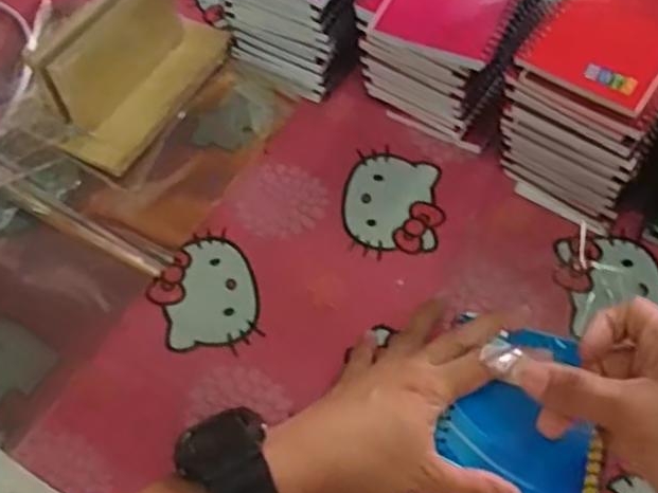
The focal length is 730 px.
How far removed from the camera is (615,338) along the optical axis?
33.4 cm

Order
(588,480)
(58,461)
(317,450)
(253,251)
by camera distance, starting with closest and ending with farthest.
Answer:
1. (317,450)
2. (588,480)
3. (58,461)
4. (253,251)

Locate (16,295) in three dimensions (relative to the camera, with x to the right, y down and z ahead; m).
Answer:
(-0.219, 0.034, 0.527)

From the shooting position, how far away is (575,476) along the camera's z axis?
37.5 cm

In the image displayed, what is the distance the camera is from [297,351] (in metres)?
0.48

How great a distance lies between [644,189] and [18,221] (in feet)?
1.50

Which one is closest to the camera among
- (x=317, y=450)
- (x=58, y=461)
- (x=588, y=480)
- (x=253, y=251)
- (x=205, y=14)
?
(x=317, y=450)

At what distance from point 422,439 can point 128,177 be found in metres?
0.32

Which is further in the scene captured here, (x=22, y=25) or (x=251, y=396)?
(x=22, y=25)

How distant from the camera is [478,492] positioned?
359 mm

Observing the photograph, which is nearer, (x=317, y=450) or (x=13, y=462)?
(x=317, y=450)

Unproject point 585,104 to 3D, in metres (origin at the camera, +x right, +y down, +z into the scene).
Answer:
(0.155, -0.086, 0.425)

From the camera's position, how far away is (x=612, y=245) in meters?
0.49

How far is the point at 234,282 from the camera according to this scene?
50.9cm

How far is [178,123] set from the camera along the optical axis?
0.58 meters

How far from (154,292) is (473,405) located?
0.24 meters

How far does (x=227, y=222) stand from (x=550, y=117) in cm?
23.9

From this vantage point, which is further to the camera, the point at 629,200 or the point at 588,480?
the point at 629,200

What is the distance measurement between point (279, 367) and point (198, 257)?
4.04 inches

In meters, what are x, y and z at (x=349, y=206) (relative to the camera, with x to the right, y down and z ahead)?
(0.015, -0.029, 0.528)

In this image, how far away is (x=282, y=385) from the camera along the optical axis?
47.3 centimetres

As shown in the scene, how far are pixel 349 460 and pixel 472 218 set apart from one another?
22.9 cm

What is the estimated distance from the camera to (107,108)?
0.56 meters
